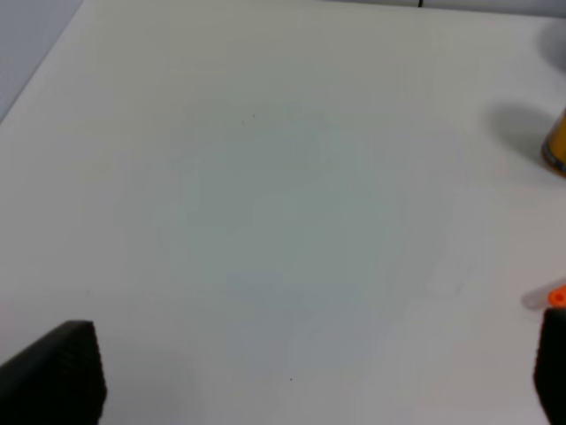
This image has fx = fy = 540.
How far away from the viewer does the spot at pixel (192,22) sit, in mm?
608 mm

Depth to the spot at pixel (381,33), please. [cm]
59.5 cm

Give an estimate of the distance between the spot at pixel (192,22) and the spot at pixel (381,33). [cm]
21.1 cm

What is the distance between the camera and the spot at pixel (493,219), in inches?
16.5 in

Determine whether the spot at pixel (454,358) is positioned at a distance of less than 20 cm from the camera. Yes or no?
No

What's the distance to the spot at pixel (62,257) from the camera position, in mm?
399 mm

